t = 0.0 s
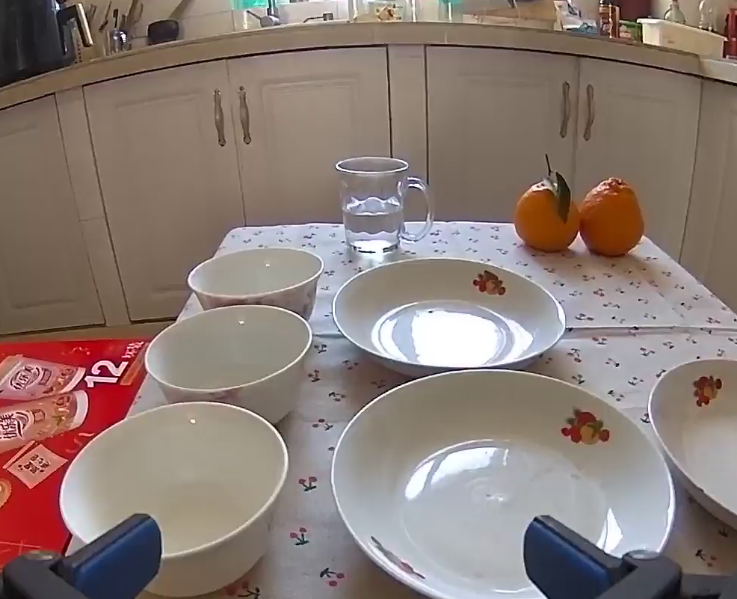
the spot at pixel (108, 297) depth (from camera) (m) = 1.44
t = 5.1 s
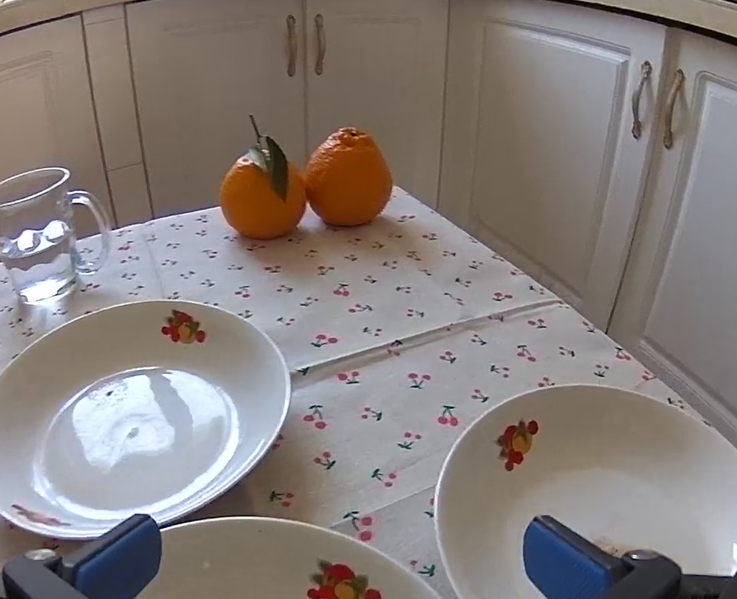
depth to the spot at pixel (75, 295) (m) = 0.42
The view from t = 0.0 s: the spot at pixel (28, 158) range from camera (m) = 1.25
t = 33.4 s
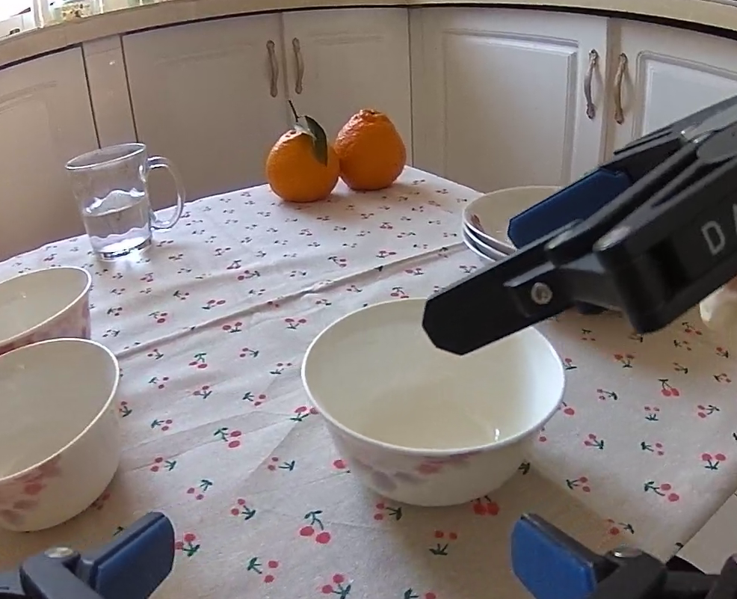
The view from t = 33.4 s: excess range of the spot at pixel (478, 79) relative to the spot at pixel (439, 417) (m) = 0.99
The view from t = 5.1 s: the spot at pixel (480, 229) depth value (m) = 1.40
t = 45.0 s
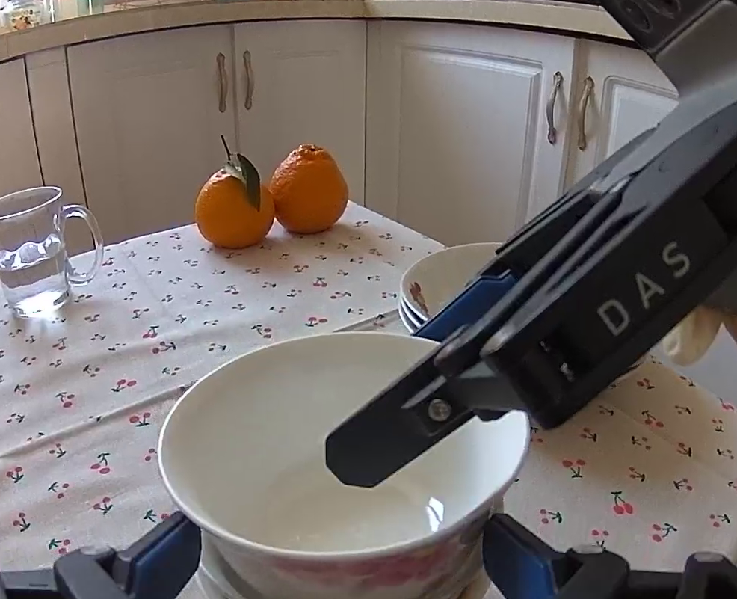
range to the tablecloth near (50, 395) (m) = 0.33
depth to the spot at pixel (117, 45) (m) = 1.00
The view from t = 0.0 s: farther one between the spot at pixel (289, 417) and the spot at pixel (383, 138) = spot at pixel (383, 138)
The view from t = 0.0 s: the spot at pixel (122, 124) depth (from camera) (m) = 1.24
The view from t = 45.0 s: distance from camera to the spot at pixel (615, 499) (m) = 0.26
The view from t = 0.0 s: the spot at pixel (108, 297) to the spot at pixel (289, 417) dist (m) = 1.28
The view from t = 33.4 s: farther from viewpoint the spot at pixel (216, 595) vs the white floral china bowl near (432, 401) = white floral china bowl near (432, 401)
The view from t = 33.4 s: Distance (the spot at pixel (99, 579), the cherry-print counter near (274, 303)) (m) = 0.31
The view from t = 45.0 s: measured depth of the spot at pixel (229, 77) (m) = 1.19
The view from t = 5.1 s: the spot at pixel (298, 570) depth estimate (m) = 0.20
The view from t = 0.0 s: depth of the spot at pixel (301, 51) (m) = 1.20
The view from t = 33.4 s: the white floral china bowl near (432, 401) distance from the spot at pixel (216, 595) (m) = 0.15
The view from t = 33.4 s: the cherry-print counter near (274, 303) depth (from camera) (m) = 0.39
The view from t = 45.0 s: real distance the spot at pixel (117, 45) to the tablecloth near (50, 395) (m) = 0.96
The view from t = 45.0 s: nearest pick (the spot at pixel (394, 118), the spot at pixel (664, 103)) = spot at pixel (664, 103)
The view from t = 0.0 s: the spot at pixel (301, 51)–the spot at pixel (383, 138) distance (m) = 0.29
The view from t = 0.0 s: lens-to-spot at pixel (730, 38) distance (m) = 1.29
